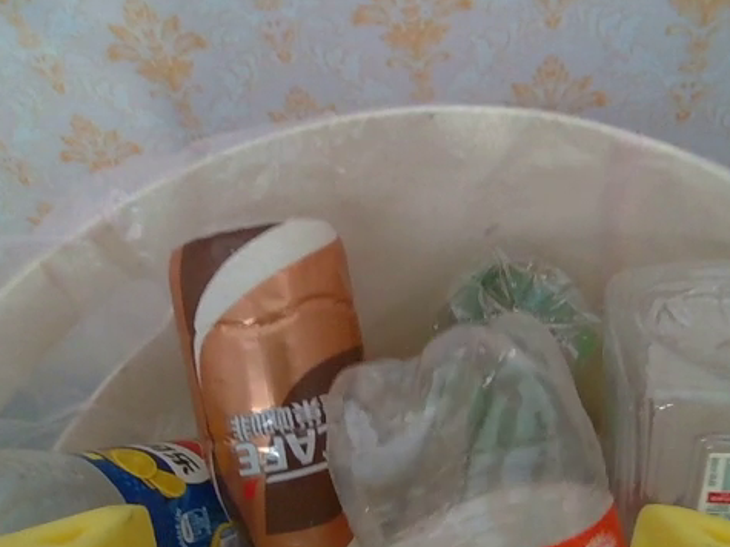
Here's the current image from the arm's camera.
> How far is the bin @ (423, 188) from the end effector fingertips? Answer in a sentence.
The gap is 13.6 cm.
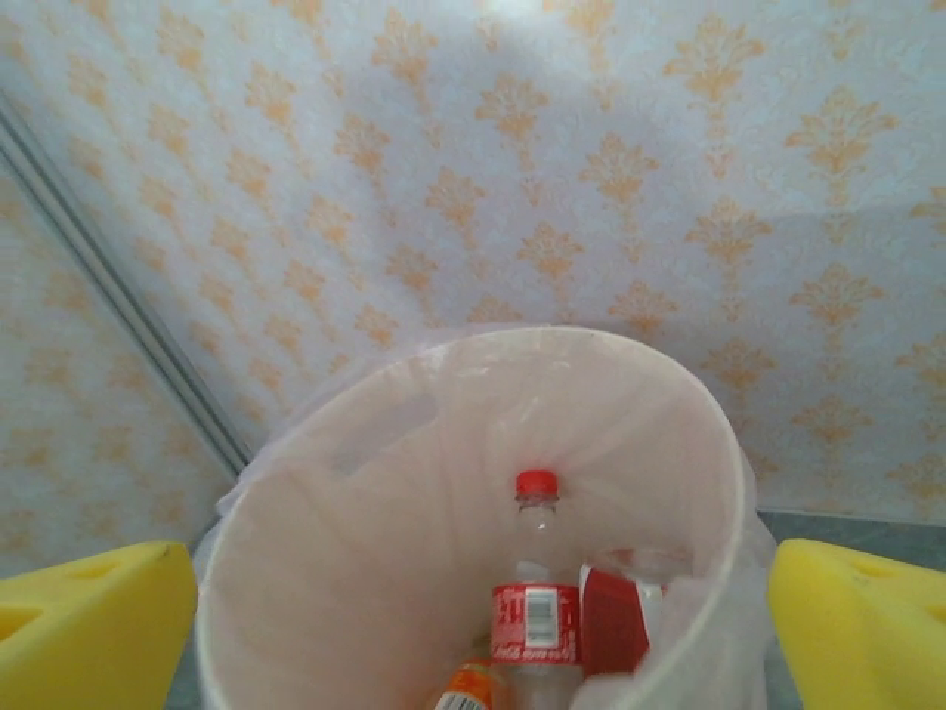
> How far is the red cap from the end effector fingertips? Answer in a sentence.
The gap is 33.6 cm.
